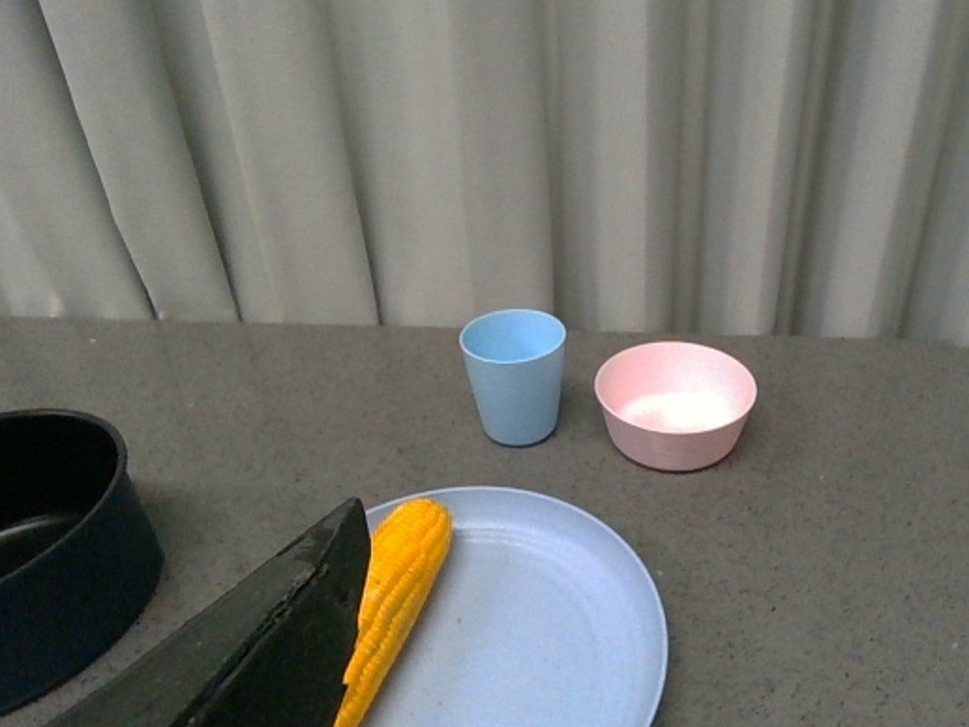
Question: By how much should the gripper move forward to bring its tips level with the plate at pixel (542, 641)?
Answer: 7.8 inches

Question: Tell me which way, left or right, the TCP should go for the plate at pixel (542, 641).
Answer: left

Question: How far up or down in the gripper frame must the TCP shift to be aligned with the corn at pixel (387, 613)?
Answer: down: 9.4 inches

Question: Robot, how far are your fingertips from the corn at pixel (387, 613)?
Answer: 12.8 inches

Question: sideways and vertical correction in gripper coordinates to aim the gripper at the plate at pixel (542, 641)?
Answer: left: 1.6 inches, then down: 10.8 inches

